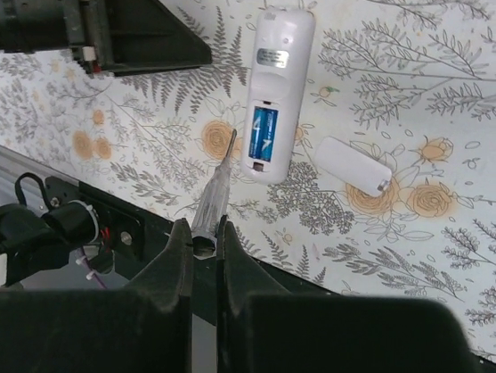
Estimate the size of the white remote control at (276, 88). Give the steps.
Actual span ≈ 14.0 cm
Opposite edges: (263, 183), (288, 9)
Span in pixels = √((288 − 263)² + (183 − 9)²) = 176 px
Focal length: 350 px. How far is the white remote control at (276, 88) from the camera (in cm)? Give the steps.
Depth = focal length × actual span ÷ span in pixels = 350 × 14.0 ÷ 176 = 27.8 cm
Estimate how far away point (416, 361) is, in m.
0.031
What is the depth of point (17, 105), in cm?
52.4
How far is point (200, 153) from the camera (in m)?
0.364
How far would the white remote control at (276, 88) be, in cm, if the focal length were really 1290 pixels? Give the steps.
Depth = focal length × actual span ÷ span in pixels = 1290 × 14.0 ÷ 176 = 102.6 cm
